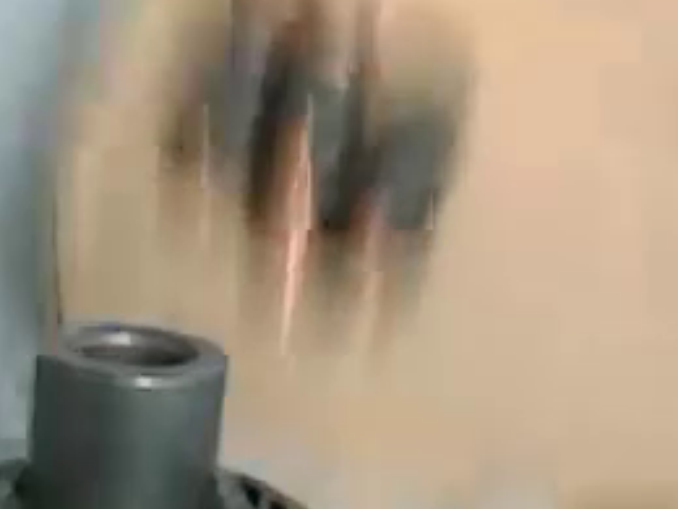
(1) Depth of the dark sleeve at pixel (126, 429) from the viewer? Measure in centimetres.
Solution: 11 centimeters
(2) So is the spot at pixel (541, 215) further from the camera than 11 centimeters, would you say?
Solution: yep
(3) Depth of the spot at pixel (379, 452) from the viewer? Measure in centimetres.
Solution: 20 centimeters
